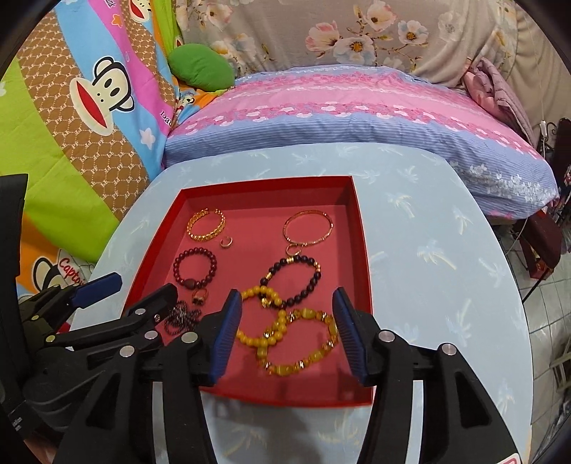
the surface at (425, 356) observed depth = 7 cm
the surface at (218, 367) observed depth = 7 cm
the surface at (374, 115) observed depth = 44 cm
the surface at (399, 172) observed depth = 33 cm
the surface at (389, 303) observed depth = 20 cm
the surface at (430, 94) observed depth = 62 cm
